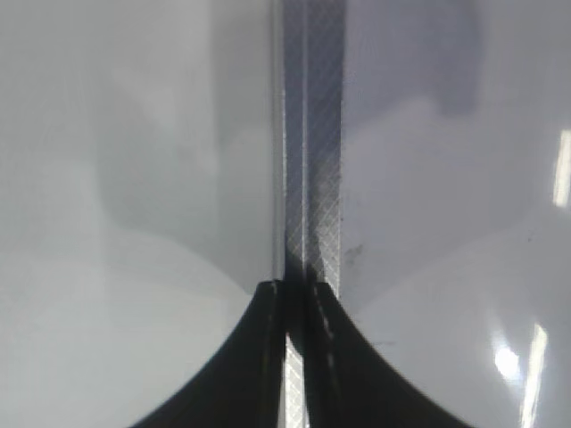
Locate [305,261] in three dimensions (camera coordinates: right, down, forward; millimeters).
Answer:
(6, 19, 131)

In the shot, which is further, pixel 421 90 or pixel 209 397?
pixel 421 90

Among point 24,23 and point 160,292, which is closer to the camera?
point 24,23

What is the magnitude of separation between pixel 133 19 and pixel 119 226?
5.6cm

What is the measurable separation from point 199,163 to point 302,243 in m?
0.038

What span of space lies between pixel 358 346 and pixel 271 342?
0.017 m

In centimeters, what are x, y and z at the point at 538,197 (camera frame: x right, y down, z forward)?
(8.1, -0.1, 14.1)

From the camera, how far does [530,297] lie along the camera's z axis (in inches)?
5.90

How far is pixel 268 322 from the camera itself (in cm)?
9.4

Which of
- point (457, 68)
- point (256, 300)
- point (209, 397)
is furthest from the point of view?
point (457, 68)

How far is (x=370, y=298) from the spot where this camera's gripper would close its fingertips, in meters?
0.033

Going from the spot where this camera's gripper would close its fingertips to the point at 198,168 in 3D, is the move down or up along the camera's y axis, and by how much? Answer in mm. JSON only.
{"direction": "up", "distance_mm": 40}

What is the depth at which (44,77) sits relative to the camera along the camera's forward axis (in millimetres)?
114

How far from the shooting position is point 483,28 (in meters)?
0.126

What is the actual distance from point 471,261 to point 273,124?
0.256ft

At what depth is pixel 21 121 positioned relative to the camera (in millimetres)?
116

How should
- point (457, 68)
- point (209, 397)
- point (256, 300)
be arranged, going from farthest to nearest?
point (457, 68) > point (256, 300) > point (209, 397)

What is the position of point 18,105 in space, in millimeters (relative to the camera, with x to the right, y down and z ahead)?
(-69, -24, 115)

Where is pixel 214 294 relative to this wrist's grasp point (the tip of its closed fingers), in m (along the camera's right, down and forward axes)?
(-0.024, -0.002, 0.016)

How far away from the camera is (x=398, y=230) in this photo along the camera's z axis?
0.137 metres

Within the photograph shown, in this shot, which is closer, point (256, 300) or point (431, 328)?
point (256, 300)

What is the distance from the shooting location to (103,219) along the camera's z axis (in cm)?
12.5

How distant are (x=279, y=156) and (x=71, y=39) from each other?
2.43 inches

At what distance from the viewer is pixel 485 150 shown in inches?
5.30

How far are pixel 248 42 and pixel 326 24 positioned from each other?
0.022 m

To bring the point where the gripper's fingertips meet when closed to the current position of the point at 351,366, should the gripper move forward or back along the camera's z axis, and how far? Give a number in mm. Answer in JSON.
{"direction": "back", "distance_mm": 43}

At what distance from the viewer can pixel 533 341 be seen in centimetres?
15.4
